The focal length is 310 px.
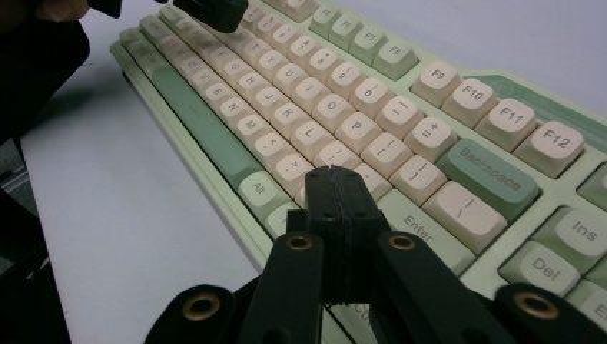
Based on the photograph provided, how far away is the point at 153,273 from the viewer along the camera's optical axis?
164mm

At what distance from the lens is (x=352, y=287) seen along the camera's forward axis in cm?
7.6

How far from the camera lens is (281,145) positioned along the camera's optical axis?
0.157 m

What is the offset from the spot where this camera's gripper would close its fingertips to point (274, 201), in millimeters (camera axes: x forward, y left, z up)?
(30, 22, -7)

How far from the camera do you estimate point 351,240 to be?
0.074 metres

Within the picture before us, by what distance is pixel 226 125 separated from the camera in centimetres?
17.8

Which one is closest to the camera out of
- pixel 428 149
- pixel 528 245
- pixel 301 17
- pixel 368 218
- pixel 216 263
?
pixel 368 218

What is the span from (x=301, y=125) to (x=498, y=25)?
0.551ft

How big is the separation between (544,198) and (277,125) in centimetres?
12.4

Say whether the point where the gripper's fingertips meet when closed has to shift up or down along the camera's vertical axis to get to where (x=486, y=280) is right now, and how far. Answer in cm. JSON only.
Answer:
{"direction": "down", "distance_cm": 3.3}

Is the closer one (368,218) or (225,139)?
(368,218)

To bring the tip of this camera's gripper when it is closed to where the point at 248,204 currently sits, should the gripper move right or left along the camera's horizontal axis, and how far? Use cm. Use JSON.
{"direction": "left", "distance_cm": 3.4}

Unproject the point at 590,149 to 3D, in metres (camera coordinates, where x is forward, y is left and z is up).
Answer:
(0.127, -0.118, 0.009)

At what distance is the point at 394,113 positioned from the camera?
0.149 metres

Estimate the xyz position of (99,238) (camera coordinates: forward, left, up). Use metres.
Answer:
(0.182, 0.120, -0.039)

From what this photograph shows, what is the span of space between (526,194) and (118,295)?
7.64 inches

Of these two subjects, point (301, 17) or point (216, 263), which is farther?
point (301, 17)

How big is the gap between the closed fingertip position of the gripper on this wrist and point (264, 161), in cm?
5.3

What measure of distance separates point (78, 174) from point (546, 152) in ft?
0.878

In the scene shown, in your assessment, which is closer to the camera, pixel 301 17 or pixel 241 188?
pixel 241 188

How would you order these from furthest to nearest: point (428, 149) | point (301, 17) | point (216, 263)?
point (301, 17), point (216, 263), point (428, 149)

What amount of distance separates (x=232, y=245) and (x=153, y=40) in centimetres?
17.3

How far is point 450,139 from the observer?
13.7 cm

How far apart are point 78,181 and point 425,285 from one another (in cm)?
23.4

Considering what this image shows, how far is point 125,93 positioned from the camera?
0.826ft

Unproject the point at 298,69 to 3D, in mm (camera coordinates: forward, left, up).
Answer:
(182, 3, 60)

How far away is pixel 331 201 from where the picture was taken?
8.2 centimetres
